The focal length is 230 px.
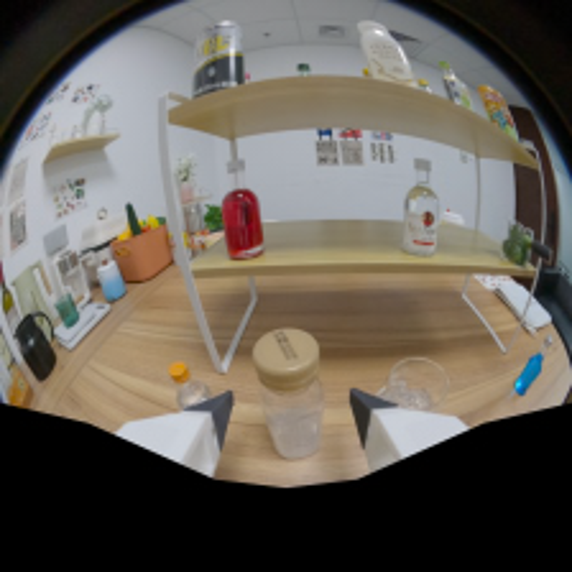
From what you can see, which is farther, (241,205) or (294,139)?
(294,139)

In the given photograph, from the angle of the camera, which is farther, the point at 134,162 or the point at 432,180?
the point at 432,180

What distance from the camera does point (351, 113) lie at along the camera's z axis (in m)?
0.198

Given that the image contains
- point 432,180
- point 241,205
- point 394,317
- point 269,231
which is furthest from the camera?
point 432,180

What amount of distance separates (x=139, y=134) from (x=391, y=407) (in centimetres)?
142.8

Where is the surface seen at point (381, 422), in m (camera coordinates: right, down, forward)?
(0.041, 0.058, 0.076)

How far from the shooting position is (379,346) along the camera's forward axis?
1.017ft

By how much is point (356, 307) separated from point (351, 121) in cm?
32.1

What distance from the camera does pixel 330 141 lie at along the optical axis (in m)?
1.600

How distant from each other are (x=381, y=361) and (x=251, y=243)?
0.234 metres

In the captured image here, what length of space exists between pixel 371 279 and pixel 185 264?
422mm

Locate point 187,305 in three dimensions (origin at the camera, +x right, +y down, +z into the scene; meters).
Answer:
(-0.221, 0.040, 0.467)

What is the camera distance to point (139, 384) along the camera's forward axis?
262 mm

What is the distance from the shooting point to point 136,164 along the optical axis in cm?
84.3

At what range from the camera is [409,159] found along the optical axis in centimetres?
154.9

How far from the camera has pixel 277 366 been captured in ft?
0.368

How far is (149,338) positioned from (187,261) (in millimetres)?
257

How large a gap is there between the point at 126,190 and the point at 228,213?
1.056m

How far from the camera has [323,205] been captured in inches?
74.61

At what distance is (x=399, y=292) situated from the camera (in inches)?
17.32

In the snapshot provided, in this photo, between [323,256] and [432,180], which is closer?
[323,256]

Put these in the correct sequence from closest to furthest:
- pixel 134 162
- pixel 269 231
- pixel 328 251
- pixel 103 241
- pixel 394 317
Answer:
1. pixel 328 251
2. pixel 269 231
3. pixel 394 317
4. pixel 103 241
5. pixel 134 162

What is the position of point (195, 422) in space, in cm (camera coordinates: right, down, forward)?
(-4.0, 6.0, 8.0)
